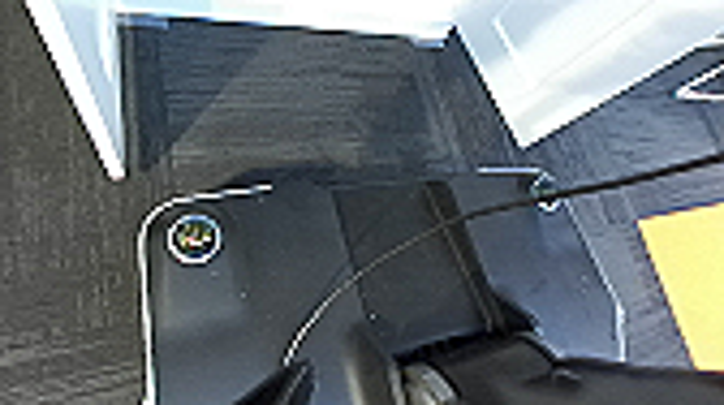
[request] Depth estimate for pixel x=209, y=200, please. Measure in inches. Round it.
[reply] 18 in
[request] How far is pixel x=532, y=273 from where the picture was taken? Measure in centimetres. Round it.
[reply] 58 cm
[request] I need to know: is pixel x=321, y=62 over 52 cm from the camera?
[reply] Yes
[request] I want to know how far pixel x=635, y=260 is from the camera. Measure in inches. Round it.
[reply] 44 in
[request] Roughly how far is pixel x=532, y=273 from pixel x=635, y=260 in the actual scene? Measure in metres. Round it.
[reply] 0.76 m
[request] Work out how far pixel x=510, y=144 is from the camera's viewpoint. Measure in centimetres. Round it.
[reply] 108 cm
